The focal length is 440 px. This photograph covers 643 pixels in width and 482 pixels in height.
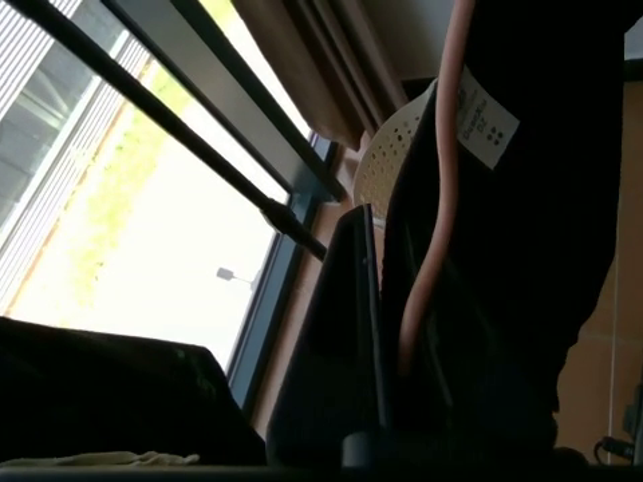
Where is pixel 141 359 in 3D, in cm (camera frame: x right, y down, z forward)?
(-20.1, 13.3, 50.4)

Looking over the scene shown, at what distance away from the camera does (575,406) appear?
98.9 centimetres

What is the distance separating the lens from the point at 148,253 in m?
1.35

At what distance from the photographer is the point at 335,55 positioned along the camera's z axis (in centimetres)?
130.2

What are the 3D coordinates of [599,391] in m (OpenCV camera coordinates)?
(0.657, 0.357, 0.979)

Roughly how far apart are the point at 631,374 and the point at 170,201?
4.379 ft

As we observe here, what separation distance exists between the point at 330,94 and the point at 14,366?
122.8 centimetres

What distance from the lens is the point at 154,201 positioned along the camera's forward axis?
1347 millimetres

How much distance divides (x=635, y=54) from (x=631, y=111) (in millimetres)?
162

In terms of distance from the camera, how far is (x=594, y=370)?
1004 mm

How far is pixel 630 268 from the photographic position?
3.481 ft

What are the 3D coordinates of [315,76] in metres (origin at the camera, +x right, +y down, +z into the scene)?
(-0.017, -0.512, 1.365)

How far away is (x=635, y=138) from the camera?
1.20m

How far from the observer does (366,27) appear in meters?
1.26

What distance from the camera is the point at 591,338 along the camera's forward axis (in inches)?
40.72
